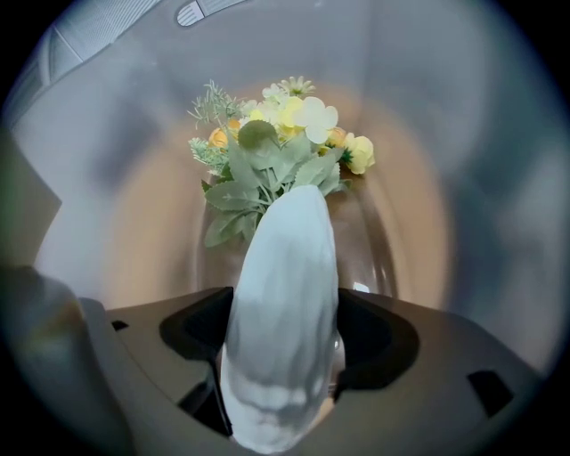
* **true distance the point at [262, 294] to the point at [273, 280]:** 0.4 inches.
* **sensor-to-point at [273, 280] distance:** 2.7 inches.
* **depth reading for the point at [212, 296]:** 2.5 inches.
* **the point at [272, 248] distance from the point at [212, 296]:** 1.7 inches.
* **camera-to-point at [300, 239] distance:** 3.1 inches.
